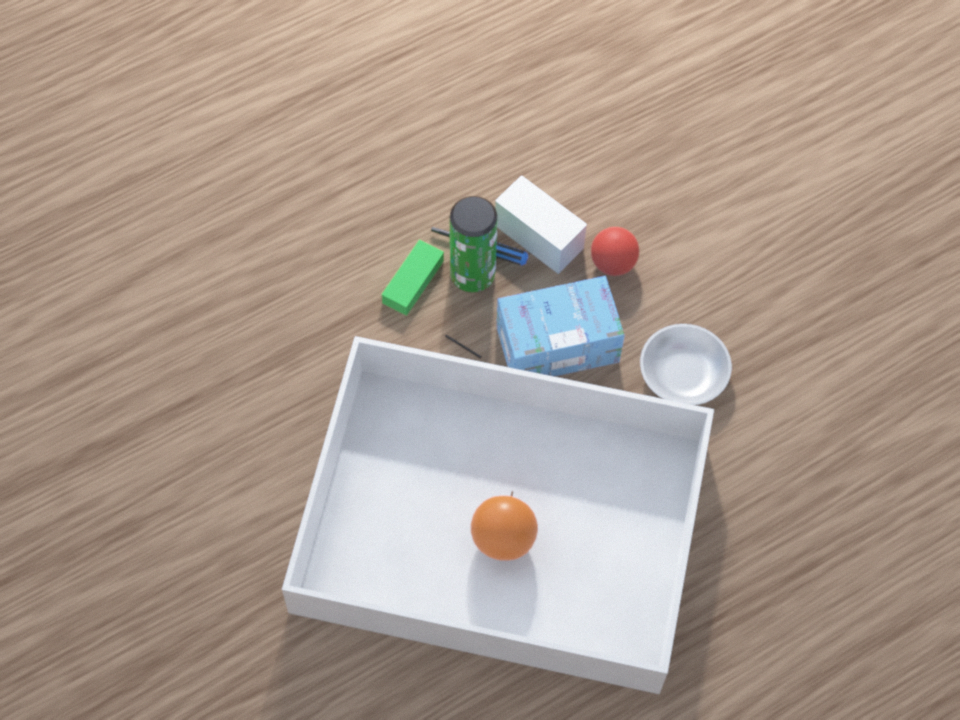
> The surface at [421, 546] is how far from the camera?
Roughly 185 cm.
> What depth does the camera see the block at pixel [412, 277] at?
Roughly 198 cm.
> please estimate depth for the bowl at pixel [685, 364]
Roughly 195 cm.
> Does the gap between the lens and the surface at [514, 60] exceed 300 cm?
No.
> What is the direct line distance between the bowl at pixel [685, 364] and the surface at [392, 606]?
Roughly 44 cm.
